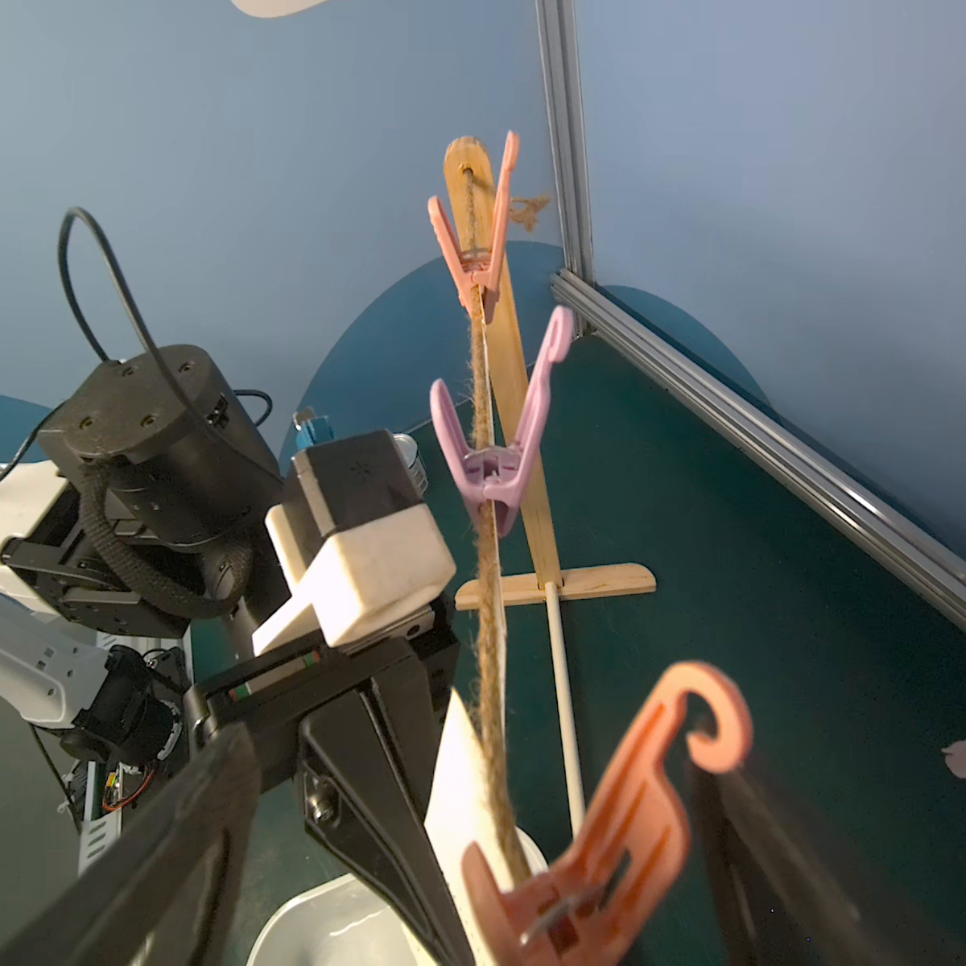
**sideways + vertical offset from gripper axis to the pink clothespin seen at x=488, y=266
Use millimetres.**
10 to the right, then 52 up

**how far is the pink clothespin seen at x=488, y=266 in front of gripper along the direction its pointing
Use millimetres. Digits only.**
171

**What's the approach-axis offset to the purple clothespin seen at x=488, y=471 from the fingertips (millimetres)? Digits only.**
71

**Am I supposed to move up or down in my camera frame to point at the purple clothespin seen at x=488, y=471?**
up

